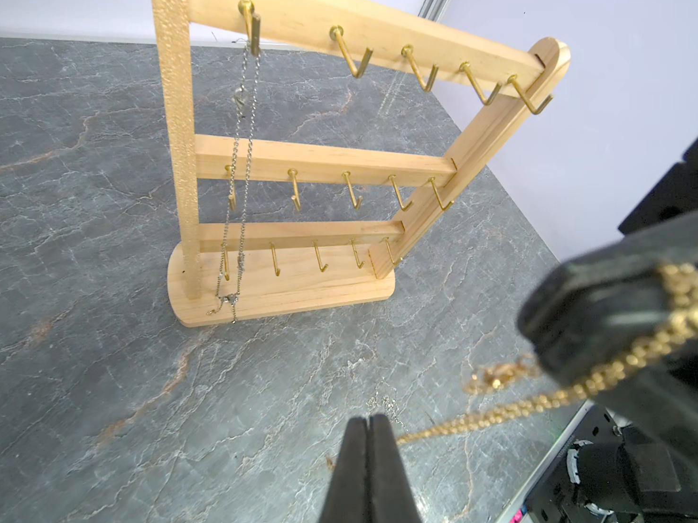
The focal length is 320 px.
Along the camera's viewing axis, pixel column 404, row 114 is 24.4 inches out.
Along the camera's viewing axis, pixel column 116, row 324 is 11.7 inches out.
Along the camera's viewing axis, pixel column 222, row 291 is 12.8 inches out.
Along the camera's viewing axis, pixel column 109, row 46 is 17.3 inches out.
